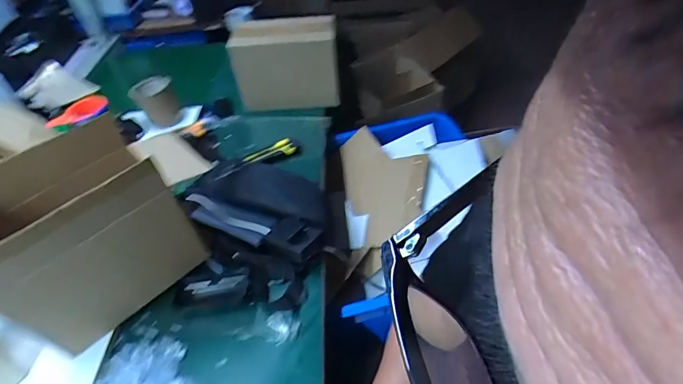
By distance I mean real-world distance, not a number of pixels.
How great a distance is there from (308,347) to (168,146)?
13.08 inches

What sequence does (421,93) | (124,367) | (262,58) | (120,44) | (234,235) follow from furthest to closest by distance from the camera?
(120,44) → (421,93) → (262,58) → (234,235) → (124,367)

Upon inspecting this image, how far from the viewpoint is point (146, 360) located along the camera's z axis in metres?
0.55

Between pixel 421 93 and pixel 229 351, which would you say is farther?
pixel 421 93

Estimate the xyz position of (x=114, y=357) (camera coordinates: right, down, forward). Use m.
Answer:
(-0.307, 0.224, 0.551)

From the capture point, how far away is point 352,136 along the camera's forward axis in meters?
0.95

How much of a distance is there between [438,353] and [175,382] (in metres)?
0.50

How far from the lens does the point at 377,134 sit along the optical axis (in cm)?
98.4

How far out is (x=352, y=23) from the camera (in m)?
2.00

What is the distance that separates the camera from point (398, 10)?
230.4cm

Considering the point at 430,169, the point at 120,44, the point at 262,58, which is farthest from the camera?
the point at 120,44

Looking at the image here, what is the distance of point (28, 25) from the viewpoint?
1272 mm

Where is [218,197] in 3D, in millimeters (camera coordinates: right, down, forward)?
(-213, 9, 707)

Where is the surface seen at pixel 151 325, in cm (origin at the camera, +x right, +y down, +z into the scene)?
(-27.1, 19.2, 58.3)

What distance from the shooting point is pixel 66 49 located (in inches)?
53.00

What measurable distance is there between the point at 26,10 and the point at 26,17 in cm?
2.3

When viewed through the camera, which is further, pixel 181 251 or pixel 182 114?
pixel 182 114

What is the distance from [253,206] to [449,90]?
88.3 cm

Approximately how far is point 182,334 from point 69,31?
1201mm

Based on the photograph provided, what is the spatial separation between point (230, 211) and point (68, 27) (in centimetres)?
104.9

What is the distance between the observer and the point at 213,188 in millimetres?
720

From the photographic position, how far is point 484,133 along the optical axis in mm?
1339
